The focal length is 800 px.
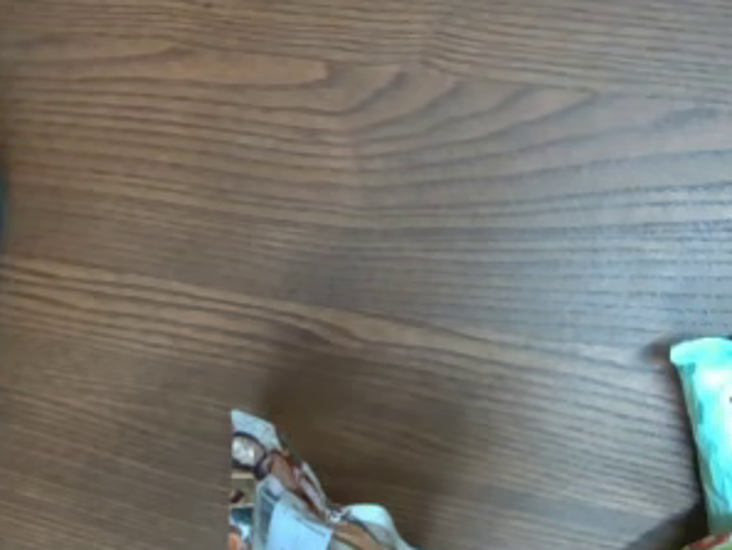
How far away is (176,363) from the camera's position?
1.328ft

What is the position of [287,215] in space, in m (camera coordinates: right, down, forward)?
(-0.040, -0.030, 0.401)

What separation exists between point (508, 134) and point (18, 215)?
25.9 centimetres

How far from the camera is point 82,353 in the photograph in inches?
16.23

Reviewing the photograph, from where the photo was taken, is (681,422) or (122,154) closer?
(681,422)

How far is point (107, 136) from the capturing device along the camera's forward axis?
41.7 cm

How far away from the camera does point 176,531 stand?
1.312 ft

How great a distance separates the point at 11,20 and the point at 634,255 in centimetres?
34.8

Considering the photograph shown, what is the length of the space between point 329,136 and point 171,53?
0.097m

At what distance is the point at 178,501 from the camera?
40.1 centimetres

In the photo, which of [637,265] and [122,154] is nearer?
[637,265]

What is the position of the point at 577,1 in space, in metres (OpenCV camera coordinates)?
(0.101, -0.131, 0.388)

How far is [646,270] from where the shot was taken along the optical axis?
37.5 centimetres

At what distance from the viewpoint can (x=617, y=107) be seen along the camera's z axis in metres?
0.382

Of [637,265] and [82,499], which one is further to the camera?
[82,499]

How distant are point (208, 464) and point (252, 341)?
0.217ft

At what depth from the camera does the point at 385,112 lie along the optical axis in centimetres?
39.7

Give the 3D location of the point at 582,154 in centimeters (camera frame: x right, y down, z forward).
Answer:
(10.2, -5.7, 38.3)

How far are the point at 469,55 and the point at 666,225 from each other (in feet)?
0.405

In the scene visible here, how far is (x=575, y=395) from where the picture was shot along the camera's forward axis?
37.6cm

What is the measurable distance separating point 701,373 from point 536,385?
7.4 centimetres
